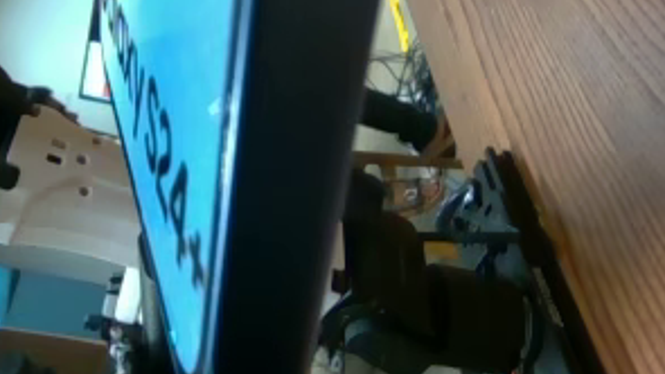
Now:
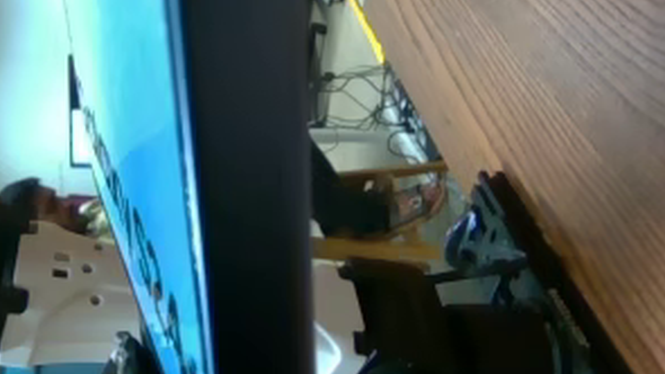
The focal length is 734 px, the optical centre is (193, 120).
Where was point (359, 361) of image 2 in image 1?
[334, 297]
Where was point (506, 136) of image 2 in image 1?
[520, 116]
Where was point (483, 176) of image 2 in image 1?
[489, 153]
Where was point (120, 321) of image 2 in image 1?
[105, 215]
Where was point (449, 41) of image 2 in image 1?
[482, 18]
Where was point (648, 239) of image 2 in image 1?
[643, 232]
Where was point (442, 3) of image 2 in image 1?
out of view
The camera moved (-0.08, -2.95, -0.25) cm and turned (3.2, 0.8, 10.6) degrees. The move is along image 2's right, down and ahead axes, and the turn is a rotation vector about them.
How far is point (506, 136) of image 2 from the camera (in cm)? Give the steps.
In image 1: (520, 116)
Lens distortion: small
Without the rotation = (520, 116) rotated by (-3.2, -0.8, -10.6) degrees = (505, 98)
Parallax in y = 98 − 136 = -38 px
Pixels from centre = 98 − 120 = -22 px
Depth = (focal length × move down − pixels from centre × move ahead) ÷ parallax = (734 × (-2.95) − (-22) × (-0.25)) ÷ (-38) = (-2165.3 − 5.5) ÷ (-38) = -2170.8 ÷ (-38) = 57.1 cm
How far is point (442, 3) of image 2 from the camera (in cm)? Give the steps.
In image 1: out of view, so can't triangulate
Depth ≈ 69.0 cm
